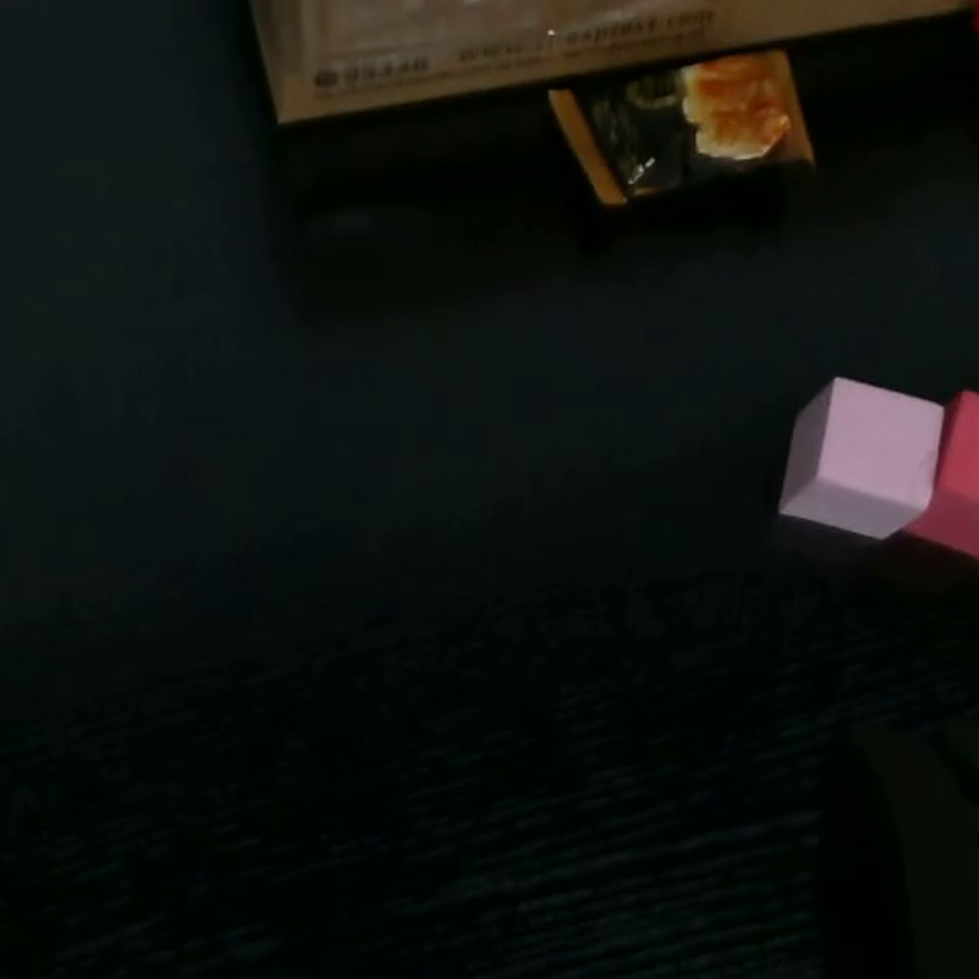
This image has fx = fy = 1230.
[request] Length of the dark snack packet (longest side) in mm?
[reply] About 84 millimetres
